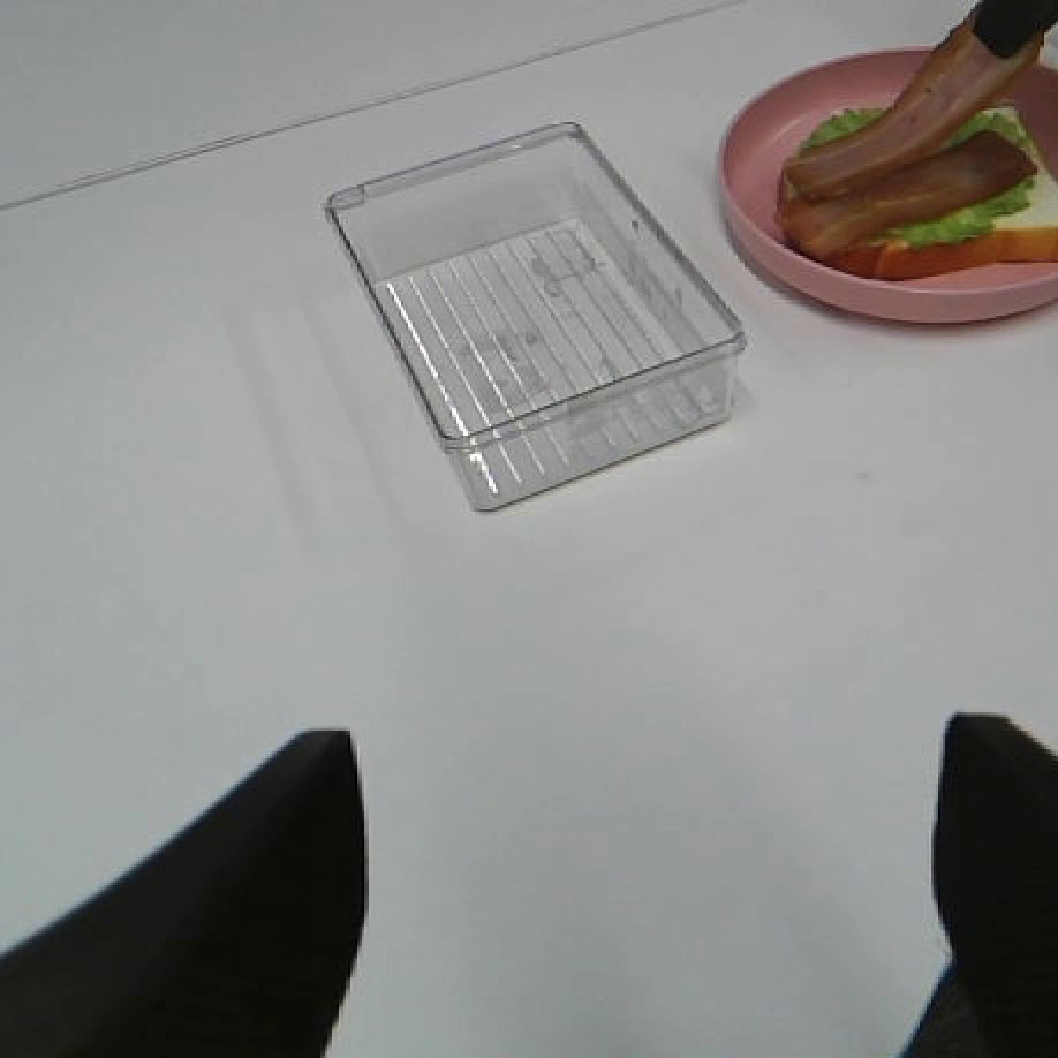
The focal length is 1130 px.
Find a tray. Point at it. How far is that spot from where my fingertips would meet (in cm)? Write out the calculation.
Where the fingertips would meet: at (640, 801), depth ≈ 12.1 cm
Tray: at (565, 344), depth ≈ 54.2 cm
Ahead = object depth - fingertip depth = 54.2 - 12.1 = 42.1 cm
Right of the fingertips ≈ -3.6 cm
Down from the fingertips ≈ -10.7 cm
Total distance = sqrt(ahead^2 + right^2 + down^2) = sqrt(42.1^2 + (-3.6)^2 + (-10.7)^2) = 43.6 cm
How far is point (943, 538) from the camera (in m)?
0.452
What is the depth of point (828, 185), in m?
0.543
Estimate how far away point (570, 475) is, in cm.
48.2
